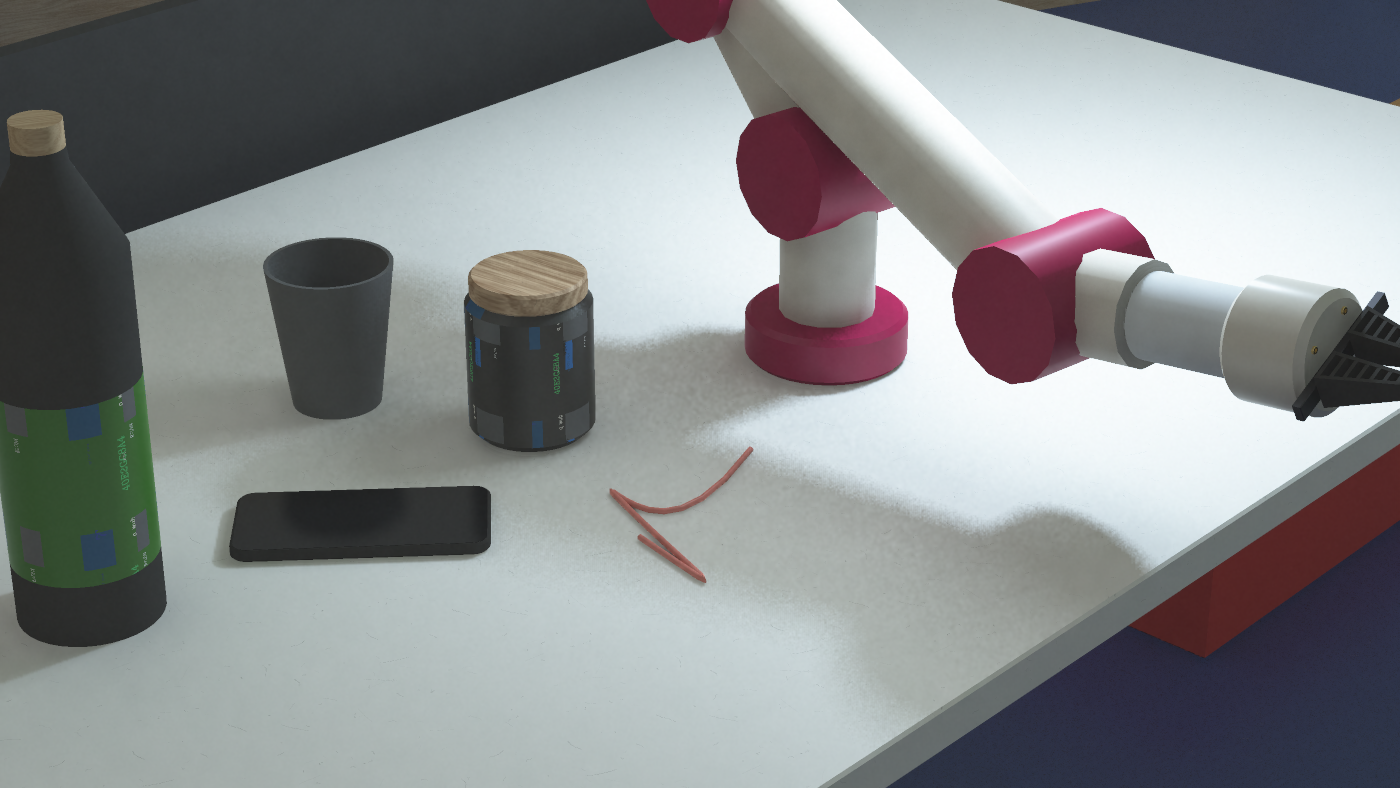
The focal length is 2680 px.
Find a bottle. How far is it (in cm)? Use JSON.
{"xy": [72, 405], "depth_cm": 149.8}
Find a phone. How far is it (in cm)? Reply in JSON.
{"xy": [361, 523], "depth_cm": 168.2}
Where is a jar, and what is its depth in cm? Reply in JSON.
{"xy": [530, 350], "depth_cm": 174.6}
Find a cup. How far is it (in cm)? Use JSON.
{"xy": [332, 322], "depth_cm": 178.6}
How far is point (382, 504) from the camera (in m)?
1.704
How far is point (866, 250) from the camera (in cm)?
186.5
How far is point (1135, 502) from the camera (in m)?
1.723
